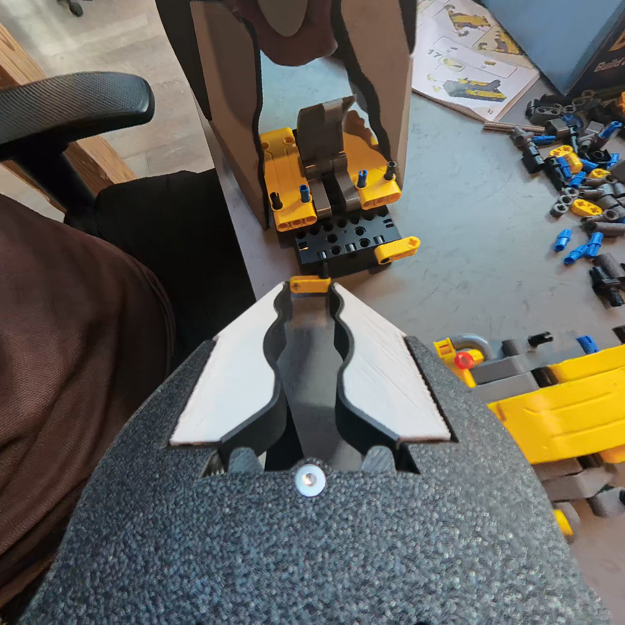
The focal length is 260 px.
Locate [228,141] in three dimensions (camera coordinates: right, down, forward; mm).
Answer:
(-44, -90, 138)

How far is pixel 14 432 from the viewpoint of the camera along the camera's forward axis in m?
0.146

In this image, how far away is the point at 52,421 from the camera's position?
17.0cm

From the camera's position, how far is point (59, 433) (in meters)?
0.172

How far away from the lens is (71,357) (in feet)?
0.596

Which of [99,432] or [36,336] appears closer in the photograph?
[36,336]

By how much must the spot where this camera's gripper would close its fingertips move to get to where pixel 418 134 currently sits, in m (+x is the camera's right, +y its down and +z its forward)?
(0.082, -0.123, 0.049)

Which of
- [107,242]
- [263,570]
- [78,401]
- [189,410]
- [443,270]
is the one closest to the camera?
[263,570]

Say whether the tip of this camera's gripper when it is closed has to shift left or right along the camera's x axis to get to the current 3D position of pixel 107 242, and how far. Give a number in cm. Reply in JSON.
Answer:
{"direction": "left", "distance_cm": 21.7}

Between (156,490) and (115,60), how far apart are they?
239.1 cm

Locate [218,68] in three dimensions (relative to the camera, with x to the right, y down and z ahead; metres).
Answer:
(-0.043, -0.113, 0.121)

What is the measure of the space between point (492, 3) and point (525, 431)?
35.6 centimetres

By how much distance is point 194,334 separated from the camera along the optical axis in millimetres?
287

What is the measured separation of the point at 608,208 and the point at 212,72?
234mm

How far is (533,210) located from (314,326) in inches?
6.30

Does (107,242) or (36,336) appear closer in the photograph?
(36,336)

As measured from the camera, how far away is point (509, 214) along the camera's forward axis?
17.0cm

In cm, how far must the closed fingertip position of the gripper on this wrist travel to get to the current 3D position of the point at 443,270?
8.2

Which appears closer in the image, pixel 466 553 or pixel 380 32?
pixel 466 553

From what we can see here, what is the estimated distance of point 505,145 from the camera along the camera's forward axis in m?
0.190

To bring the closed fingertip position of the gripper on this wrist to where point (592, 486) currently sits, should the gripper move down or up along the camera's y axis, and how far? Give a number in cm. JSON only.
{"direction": "down", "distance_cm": 8.2}

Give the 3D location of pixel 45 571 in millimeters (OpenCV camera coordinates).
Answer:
(-197, 191, 193)

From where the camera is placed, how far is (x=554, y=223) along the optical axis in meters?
0.165

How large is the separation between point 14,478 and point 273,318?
189mm

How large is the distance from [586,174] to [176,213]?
0.383 m

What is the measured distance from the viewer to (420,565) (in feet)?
0.135

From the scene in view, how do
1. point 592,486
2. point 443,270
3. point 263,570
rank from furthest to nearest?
point 443,270 > point 592,486 > point 263,570
